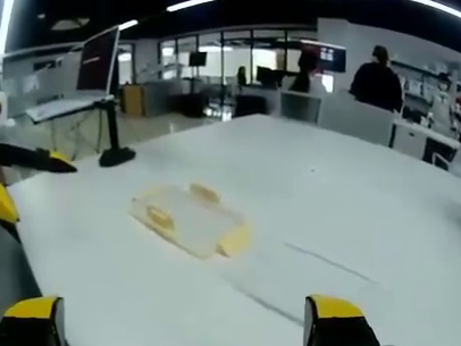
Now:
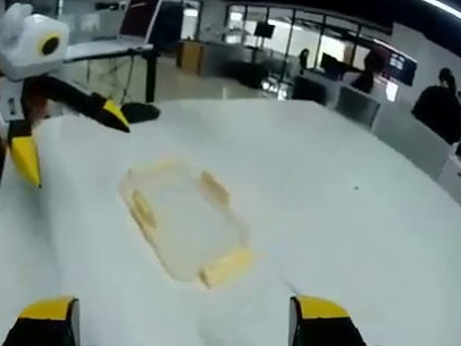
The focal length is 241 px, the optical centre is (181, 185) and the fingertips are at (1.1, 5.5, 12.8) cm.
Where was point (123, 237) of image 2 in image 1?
[148, 242]
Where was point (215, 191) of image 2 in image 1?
[205, 195]
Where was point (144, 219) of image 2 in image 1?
[162, 225]
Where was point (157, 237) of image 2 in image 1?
[176, 235]
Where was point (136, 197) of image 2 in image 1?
[152, 211]
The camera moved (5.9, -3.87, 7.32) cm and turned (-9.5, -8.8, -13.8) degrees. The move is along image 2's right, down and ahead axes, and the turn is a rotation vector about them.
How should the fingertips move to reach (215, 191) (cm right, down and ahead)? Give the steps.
Same point in image 1: (205, 195)
Lens distortion: small
Without the rotation = (205, 195) rotated by (9.5, 8.8, 13.8) degrees = (245, 165)
Shift in x = 245 - 215 = 30 px
Pixels from centre = 245 - 181 = 64 px
Depth = (focal length * move right - pixels from centre * move ahead) / shift = (241 * 5.9 - 64 * 7.32) / 30 = (1421.9 - 468.48) / 30 = 953.42 / 30 = 31.8 cm
Right of the camera = (x - centre x) * depth / focal length = (215 - 181) * 31.8 / 241 = 4.5 cm
Down from the camera = (y - centre y) * depth / focal length = (191 - 185) * 31.8 / 241 = 0.8 cm
Offset = (right, down, depth) - fingertips = (4.5, 0.8, 31.8) - (1.1, 5.5, 12.8) = (3.4, -4.7, 19.0) cm
Is that point where the fingertips would close? no
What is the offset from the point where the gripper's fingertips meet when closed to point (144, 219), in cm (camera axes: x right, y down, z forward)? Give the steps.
Same point in image 1: (162, 225)
Lens distortion: small
Without the rotation = (162, 225) rotated by (9.5, 8.8, 13.8) degrees = (195, 184)
Shift in x = 195 - 144 = 51 px
Pixels from centre = 195 - 181 = 14 px
Depth = (focal length * move right - pixels from centre * move ahead) / shift = (241 * 5.9 - 14 * 7.32) / 51 = (1421.9 - 102.48) / 51 = 1319.42 / 51 = 25.9 cm
Right of the camera = (x - centre x) * depth / focal length = (144 - 181) * 25.9 / 241 = -4.0 cm
Down from the camera = (y - centre y) * depth / focal length = (219 - 185) * 25.9 / 241 = 3.7 cm
Offset = (right, down, depth) - fingertips = (-4.0, 3.7, 25.9) - (1.1, 5.5, 12.8) = (-5.1, -1.8, 13.1) cm
Is that point where the fingertips would close? no
